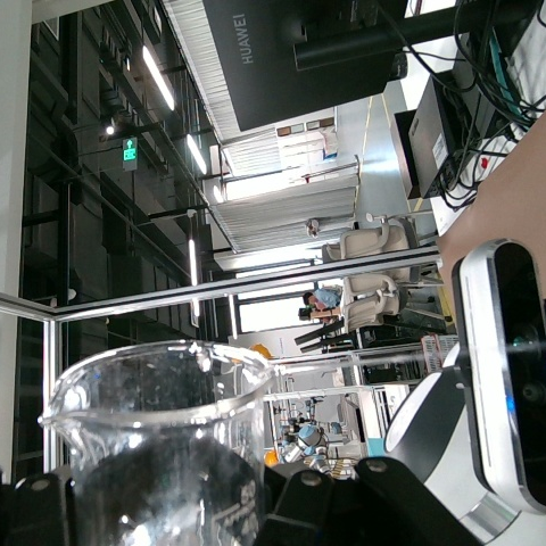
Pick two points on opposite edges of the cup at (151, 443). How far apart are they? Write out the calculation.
Real span ≈ 4.6 cm
Opposite edges: (67, 443), (263, 443)
Span in the image = 263 - 67 = 196 px
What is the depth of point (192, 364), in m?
0.135
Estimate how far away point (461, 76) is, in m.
0.792
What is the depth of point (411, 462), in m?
0.302
